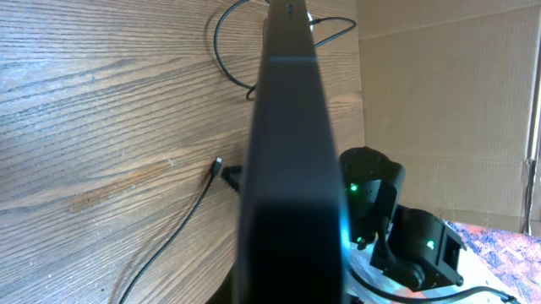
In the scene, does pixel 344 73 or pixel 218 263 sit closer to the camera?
pixel 218 263

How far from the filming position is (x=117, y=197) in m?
0.320

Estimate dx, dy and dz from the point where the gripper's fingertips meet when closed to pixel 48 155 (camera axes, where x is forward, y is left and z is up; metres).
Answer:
(0.172, 0.218, 0.030)

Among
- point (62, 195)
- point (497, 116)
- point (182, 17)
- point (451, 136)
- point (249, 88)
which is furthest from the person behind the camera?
point (451, 136)

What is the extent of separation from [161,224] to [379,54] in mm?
790

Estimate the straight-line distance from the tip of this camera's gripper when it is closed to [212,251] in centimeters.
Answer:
37.5

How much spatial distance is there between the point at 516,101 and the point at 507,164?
169mm

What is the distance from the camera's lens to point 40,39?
25.7cm

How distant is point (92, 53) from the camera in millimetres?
292

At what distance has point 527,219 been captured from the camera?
74.9 centimetres

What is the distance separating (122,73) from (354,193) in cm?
29.3

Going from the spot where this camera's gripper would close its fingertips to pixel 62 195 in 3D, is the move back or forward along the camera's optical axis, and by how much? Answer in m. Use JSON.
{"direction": "forward", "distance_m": 0.182}

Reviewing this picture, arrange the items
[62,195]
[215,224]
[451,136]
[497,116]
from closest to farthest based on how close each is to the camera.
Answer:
[62,195], [215,224], [497,116], [451,136]

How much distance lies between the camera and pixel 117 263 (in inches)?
12.70

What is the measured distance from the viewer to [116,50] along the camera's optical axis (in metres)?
0.310

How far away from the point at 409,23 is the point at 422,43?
69 mm

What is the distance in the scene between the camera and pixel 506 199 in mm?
764

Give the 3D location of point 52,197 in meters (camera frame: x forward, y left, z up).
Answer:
(0.271, 0.218, -0.045)

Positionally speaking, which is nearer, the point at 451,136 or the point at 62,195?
the point at 62,195

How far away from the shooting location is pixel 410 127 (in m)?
0.853

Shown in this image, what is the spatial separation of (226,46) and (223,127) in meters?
0.129

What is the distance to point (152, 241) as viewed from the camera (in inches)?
14.04

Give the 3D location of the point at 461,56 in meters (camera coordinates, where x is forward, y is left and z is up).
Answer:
(0.736, -0.516, 0.261)

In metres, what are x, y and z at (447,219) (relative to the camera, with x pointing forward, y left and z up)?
(0.868, -0.562, -0.215)

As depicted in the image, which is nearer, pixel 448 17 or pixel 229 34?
pixel 229 34

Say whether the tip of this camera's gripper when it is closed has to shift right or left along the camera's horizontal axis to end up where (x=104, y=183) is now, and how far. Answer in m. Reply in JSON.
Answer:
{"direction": "left", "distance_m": 0.187}

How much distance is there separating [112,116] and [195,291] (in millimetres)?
282
